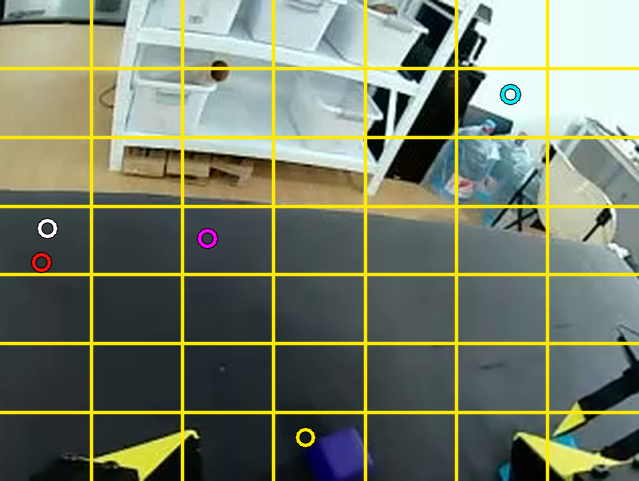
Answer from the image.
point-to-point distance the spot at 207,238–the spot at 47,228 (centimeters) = 15.3
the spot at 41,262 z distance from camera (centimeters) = 30.0
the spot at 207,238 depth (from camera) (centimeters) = 38.7
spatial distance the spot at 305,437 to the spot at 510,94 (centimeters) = 277.1
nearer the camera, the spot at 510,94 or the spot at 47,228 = spot at 47,228
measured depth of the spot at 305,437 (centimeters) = 27.9
